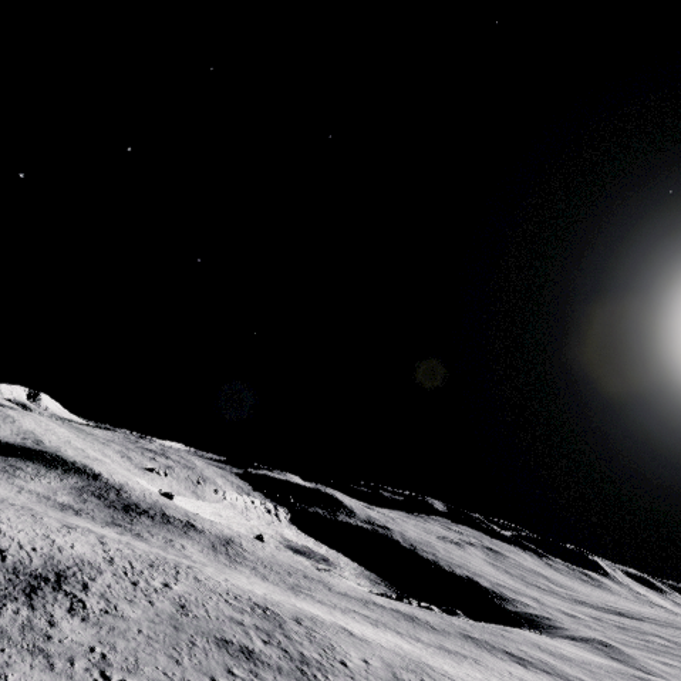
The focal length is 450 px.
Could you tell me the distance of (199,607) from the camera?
116 ft

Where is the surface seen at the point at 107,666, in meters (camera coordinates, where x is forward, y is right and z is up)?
(22.65, -12.40, -17.48)

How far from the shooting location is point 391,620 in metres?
65.0

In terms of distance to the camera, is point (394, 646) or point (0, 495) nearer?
point (394, 646)

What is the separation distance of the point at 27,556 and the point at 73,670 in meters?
17.6

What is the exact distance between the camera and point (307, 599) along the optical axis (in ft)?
198

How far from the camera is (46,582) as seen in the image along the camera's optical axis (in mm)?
31352

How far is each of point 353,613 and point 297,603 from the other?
13.1m

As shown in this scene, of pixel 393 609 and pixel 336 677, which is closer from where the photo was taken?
pixel 336 677

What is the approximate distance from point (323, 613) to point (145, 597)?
82.2 feet

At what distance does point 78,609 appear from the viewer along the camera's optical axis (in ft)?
94.4

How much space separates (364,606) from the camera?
6969 centimetres

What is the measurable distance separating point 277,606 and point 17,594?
23990 millimetres

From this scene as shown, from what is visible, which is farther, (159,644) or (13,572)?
(13,572)

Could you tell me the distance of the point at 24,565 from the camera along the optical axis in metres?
33.1

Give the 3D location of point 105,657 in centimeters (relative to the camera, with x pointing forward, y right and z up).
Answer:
(2354, -1293, -1766)

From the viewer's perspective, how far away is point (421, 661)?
134 ft

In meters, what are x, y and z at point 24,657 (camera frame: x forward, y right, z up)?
(21.29, -15.69, -15.93)

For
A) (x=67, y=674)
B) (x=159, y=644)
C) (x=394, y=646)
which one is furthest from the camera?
(x=394, y=646)

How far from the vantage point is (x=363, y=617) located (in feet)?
197

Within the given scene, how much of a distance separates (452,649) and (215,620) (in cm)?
4044

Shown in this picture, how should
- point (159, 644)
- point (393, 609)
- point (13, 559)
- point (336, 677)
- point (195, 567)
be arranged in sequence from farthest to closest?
point (393, 609)
point (195, 567)
point (13, 559)
point (336, 677)
point (159, 644)

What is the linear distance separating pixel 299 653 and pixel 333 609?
29.8 m
